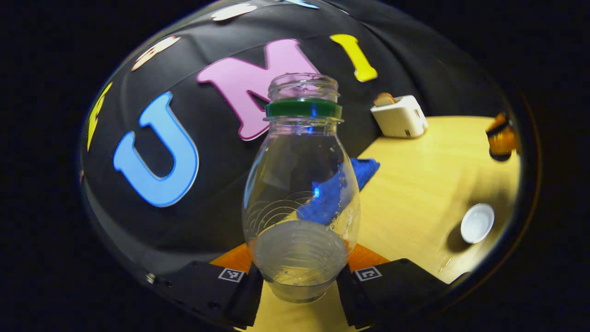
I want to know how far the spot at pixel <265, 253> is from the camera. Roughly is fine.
7 centimetres
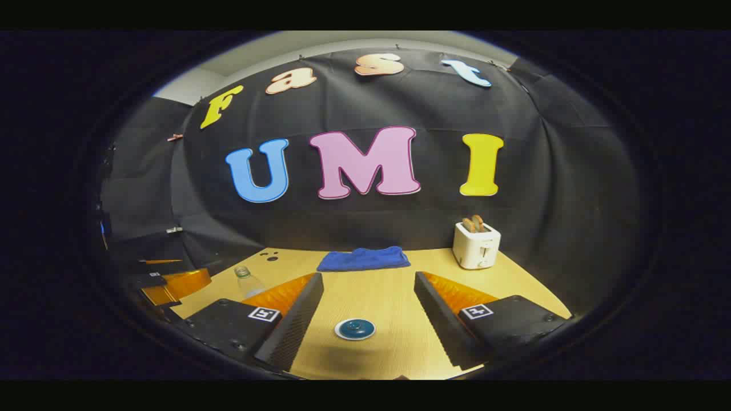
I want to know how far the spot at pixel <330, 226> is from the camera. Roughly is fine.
70 centimetres
